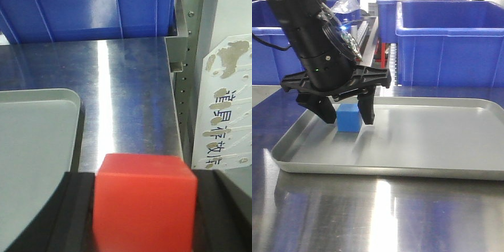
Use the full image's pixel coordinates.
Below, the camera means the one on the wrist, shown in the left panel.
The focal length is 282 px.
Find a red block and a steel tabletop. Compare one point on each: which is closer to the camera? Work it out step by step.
Red block: at (145, 205), depth ≈ 8.4 cm
Steel tabletop: at (124, 83), depth ≈ 44.6 cm
Depths: 8.4 < 44.6
Answer: red block
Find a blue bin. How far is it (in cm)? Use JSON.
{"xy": [73, 12], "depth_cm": 49.8}
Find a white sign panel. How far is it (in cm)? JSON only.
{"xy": [250, 100], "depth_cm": 95.3}
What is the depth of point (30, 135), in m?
0.383
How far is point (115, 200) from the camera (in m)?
0.084
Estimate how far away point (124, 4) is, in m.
0.487
